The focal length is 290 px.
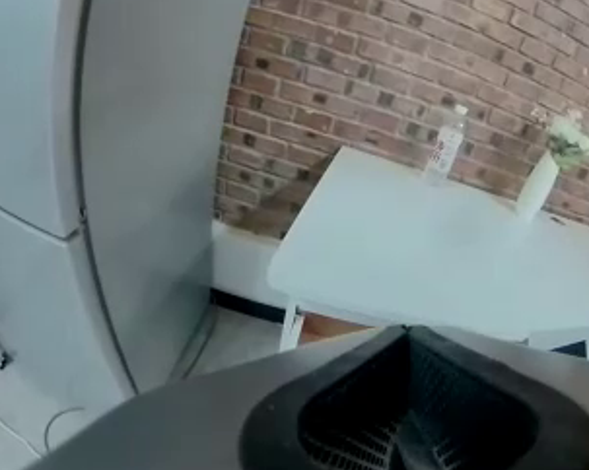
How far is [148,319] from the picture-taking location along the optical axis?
720 millimetres

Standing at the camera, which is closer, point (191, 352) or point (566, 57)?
point (566, 57)

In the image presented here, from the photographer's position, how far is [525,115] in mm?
610

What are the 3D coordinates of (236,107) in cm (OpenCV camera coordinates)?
(-18.5, -36.1, 83.7)

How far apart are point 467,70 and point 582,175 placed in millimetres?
556

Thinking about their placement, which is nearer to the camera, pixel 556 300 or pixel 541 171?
pixel 556 300

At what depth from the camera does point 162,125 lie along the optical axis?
1.781ft

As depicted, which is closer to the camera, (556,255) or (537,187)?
(556,255)

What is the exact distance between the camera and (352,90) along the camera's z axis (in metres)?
0.72

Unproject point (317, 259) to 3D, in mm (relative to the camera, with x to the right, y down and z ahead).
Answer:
(28, 31, 380)

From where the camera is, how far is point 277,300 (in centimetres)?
113.4

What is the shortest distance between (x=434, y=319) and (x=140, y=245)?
0.56 m

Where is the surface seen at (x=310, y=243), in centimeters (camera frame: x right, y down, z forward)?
(2.0, 1.2, 40.2)

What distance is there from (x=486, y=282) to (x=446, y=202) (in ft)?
0.93

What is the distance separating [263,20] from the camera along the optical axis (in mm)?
688

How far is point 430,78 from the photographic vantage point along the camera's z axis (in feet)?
2.12

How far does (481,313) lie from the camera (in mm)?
335

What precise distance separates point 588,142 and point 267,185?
0.92 m

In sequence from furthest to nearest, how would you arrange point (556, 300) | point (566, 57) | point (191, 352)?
1. point (191, 352)
2. point (566, 57)
3. point (556, 300)

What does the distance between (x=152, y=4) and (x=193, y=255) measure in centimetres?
67.7

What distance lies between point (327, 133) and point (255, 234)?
434mm

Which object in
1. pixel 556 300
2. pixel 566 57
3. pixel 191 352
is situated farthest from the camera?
pixel 191 352

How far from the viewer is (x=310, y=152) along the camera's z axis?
0.85 metres
